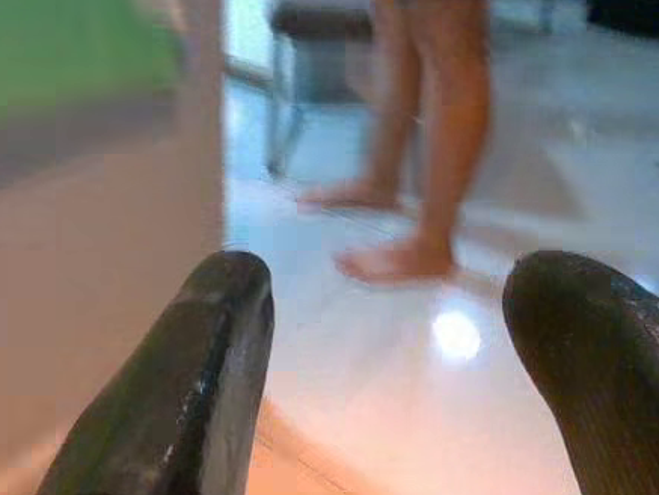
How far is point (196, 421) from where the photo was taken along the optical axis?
0.206 feet

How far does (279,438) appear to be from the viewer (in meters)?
0.81

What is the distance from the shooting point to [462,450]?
815 mm

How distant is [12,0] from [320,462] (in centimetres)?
61.3

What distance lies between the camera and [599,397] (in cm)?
7.5

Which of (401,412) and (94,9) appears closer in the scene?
(94,9)

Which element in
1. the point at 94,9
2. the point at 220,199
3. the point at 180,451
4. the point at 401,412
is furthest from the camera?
the point at 401,412

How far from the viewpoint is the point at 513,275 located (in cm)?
10.1

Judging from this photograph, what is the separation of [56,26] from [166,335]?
1.511 ft

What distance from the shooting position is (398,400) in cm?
86.9

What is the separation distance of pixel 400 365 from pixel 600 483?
0.86 meters

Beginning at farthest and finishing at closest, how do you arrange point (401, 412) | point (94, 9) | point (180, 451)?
point (401, 412), point (94, 9), point (180, 451)

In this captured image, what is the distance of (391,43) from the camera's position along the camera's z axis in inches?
43.88

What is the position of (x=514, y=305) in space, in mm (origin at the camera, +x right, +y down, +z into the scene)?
(30, 9, 100)

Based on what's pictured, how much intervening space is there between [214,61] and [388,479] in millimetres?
541

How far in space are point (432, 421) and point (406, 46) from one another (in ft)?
2.15

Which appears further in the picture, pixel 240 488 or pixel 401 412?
pixel 401 412

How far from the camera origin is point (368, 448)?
2.658 ft

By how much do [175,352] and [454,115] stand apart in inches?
36.33

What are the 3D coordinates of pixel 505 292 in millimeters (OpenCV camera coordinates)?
(30, 8, 105)

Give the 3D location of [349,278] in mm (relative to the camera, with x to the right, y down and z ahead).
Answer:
(34, 54, 1083)

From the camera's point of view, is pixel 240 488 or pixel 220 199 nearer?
pixel 240 488

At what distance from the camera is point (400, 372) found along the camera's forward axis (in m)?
0.91
